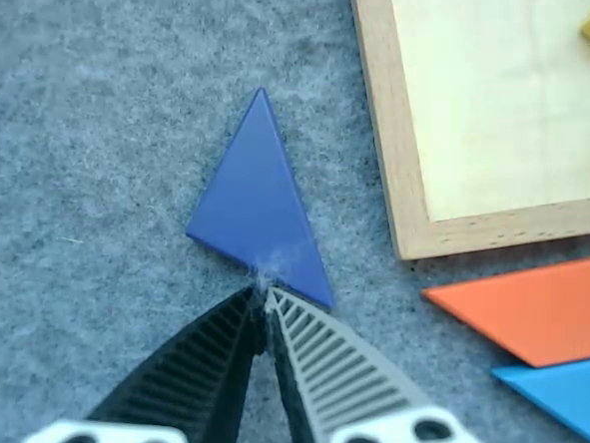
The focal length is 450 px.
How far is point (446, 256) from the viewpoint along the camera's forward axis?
126mm

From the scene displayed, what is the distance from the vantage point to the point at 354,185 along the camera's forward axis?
0.427 ft

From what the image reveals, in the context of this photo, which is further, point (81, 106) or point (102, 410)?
point (81, 106)

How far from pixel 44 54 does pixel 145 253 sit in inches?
2.72

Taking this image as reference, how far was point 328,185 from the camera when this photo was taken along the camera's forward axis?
5.13 inches

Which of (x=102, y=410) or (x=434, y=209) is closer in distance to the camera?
(x=102, y=410)

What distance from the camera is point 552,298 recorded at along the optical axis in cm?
11.3

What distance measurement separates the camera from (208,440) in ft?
0.256

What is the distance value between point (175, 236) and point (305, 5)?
0.257ft

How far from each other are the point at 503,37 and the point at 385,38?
33mm

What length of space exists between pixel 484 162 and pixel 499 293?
3.6 cm

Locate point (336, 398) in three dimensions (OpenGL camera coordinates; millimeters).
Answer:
(8, -32, -81)

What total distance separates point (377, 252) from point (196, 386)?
0.207ft

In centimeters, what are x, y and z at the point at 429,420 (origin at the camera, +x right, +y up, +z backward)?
(2.2, -3.3, -7.4)

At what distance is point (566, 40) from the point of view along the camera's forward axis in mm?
127

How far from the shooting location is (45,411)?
0.420 feet

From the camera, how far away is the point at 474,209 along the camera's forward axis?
4.86 inches

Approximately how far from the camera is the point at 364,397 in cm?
8.1

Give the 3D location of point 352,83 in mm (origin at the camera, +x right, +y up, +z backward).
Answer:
(17, 40, -132)

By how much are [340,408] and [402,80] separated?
8.9cm
